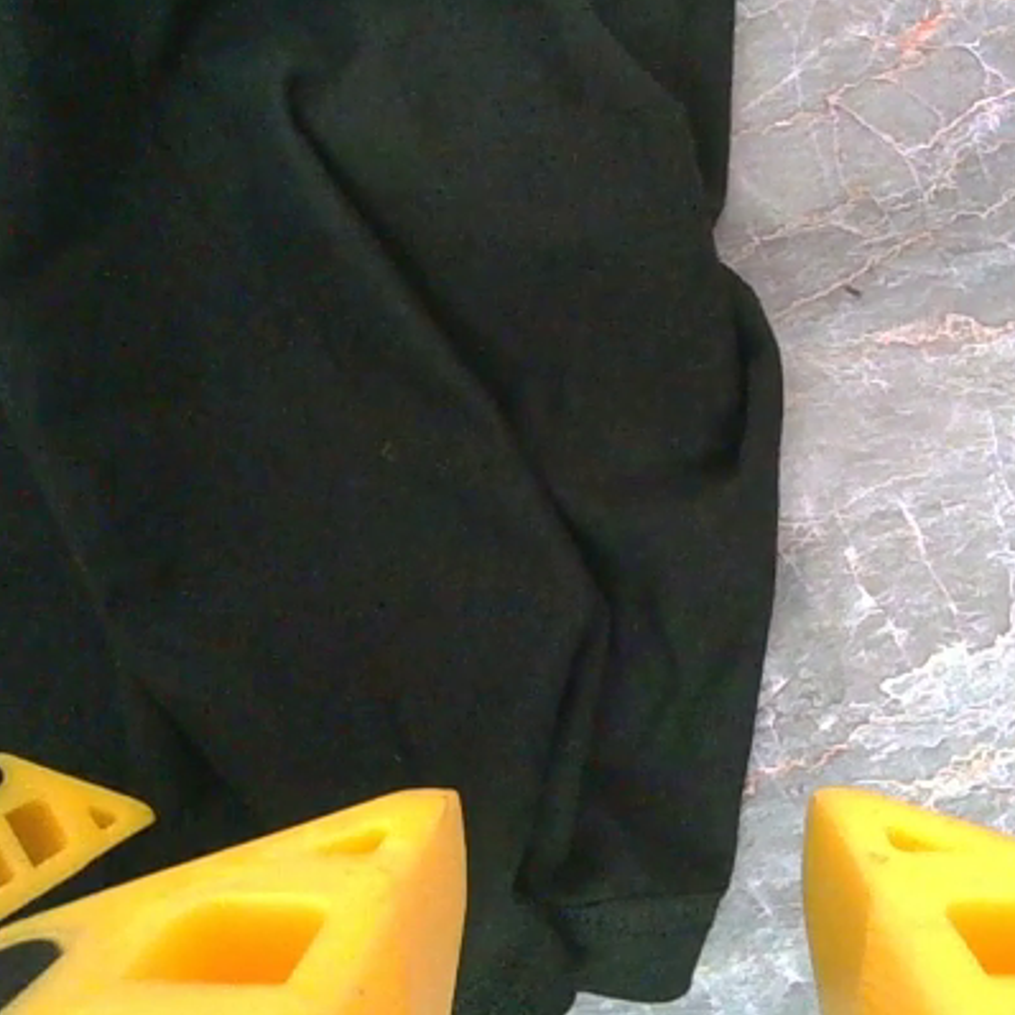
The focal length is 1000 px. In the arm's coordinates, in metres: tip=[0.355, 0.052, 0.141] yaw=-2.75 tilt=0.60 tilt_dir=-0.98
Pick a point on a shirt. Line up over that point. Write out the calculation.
Shirt: pixel (317, 314)
Going straight down, the gripper lands at: (709, 702)
Gap right in the image ≈ -0.088 m
Gap up in the image ≈ 0.086 m
Image right, in the arm's axes = (cos(yaw), sin(yaw)) = (cos(-2.75), sin(-2.75)) = (-0.924, -0.382)
Image up, in the arm's axes = (-sin(yaw), cos(yaw)) = (0.382, -0.924)
Move = gap right × image right + gap up × image up = -0.088 × (-0.924, -0.382) + 0.086 × (0.382, -0.924) = (0.114, -0.046) m
Target = tip + move = (0.355, 0.052) + (0.114, -0.046) = (0.469, 0.006) m
Length of the move = √(0.114² + (-0.046)²) = 0.123 m
Already lined up (within 0.02 m)? 0.123 ≥ 0.02, so no
